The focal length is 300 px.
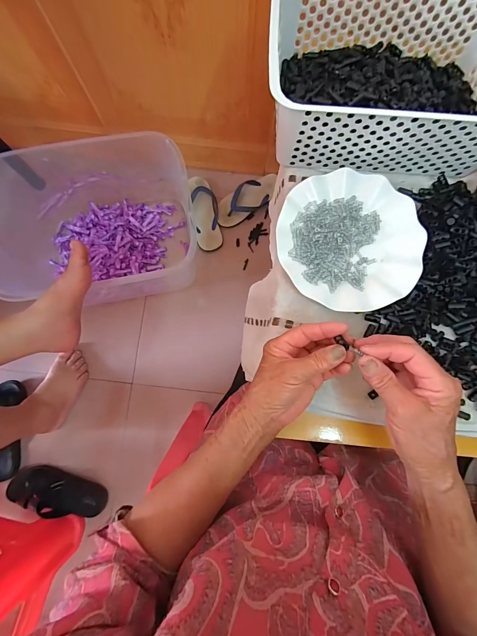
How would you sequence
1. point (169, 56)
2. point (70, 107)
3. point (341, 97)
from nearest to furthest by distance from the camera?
1. point (341, 97)
2. point (169, 56)
3. point (70, 107)

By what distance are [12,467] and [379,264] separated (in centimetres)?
99.7

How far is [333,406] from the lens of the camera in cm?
36.6

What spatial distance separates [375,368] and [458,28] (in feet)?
1.525

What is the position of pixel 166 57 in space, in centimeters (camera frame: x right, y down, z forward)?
(-14.5, -52.5, 60.0)

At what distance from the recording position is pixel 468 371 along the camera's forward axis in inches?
14.37

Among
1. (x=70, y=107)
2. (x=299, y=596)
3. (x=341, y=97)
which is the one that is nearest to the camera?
(x=299, y=596)

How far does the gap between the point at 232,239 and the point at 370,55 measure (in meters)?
0.550

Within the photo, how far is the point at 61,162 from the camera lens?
0.909 m

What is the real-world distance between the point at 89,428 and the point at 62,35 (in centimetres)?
88.6

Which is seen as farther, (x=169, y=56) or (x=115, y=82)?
(x=115, y=82)

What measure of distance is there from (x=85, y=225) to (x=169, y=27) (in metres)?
0.529

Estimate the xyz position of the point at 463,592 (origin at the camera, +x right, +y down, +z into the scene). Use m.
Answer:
(0.211, 0.257, 0.279)

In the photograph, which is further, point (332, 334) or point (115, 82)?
point (115, 82)

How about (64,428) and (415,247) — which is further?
(64,428)

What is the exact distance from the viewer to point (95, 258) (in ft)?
2.769

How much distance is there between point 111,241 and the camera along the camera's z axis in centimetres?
84.7

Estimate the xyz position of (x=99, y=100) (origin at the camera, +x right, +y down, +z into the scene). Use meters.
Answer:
(-0.334, -0.525, 0.718)

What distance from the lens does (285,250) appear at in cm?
37.7

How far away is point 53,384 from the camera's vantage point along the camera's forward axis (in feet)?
2.568

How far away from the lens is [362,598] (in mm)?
261

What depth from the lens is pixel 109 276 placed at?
85.8 centimetres

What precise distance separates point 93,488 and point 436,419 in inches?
33.36
